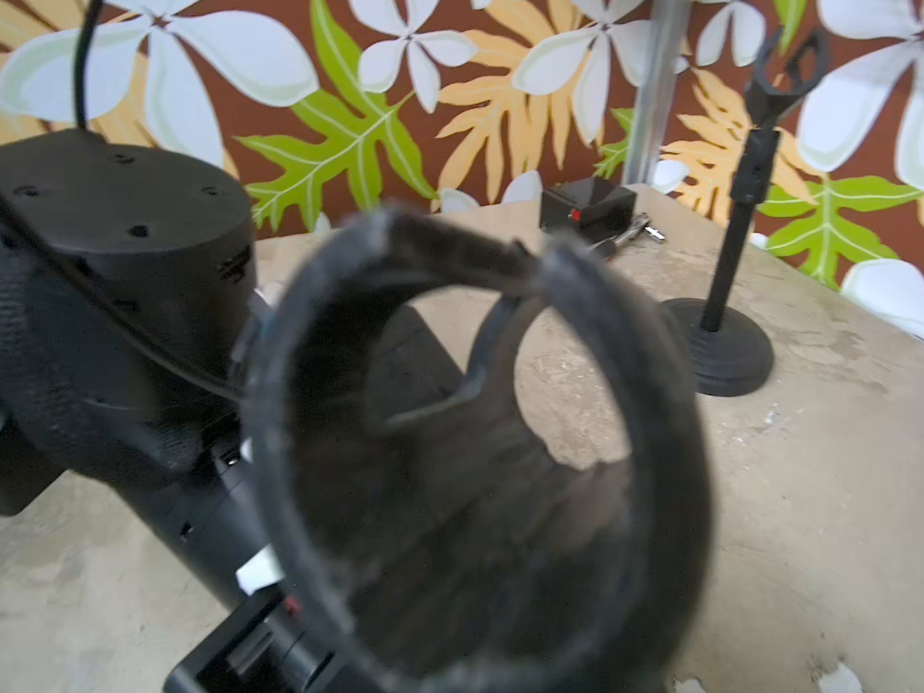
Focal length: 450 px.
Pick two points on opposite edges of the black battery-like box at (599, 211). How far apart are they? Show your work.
Actual size ≈ 11.7 cm
Edge pixels: (541, 196), (631, 220)
Size in the image = √((631 - 541)² + (220 - 196)²) = 93 px
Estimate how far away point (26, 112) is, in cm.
40.1
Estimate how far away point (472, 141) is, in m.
0.609
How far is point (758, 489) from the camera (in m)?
0.290
